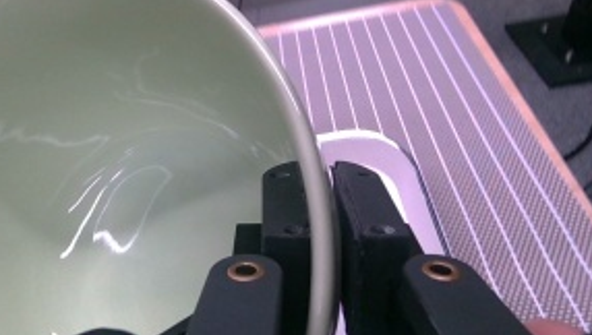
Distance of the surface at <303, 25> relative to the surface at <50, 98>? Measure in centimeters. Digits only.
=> 22.4
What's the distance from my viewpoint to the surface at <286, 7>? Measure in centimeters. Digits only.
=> 167.7
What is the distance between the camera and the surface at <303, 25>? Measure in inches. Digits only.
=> 13.6
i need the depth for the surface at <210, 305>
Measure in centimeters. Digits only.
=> 6.4
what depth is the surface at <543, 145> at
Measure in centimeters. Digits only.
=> 23.6
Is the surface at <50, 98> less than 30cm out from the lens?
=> yes
